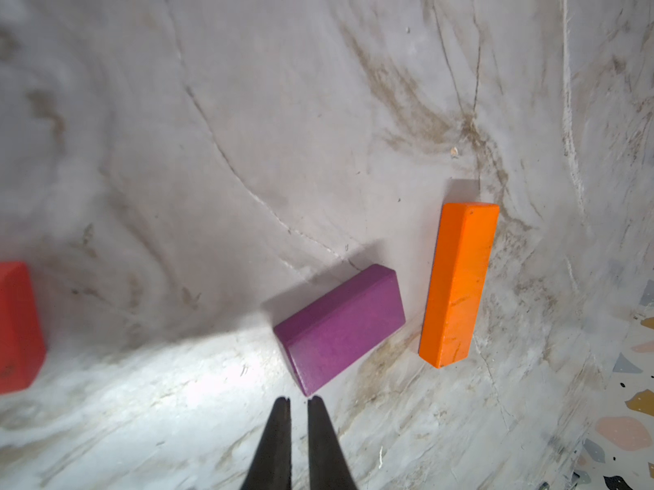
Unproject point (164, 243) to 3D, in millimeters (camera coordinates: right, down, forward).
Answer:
(-53, 0, 85)

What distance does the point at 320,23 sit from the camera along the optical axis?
9.8cm

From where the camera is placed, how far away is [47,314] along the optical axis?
0.235 feet

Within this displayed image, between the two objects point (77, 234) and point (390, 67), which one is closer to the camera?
point (77, 234)

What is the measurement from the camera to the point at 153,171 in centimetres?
7.9

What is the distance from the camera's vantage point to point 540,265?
236 mm

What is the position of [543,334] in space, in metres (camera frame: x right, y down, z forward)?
(0.200, 0.079, 0.276)

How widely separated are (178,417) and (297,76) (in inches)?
4.99

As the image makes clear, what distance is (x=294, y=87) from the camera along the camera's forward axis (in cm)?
9.8

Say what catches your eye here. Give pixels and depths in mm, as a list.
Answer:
- loose purple block (340, 329): 118 mm
- long orange block (459, 283): 155 mm

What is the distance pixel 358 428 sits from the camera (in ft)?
0.529

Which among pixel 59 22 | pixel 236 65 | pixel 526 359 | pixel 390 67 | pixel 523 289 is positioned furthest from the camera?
pixel 526 359

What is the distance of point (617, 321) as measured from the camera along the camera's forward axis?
0.404 metres

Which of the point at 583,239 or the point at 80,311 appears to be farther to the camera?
the point at 583,239

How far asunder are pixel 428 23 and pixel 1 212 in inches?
6.28

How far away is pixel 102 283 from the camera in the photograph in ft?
0.255

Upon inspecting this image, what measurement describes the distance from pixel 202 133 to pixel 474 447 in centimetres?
31.6
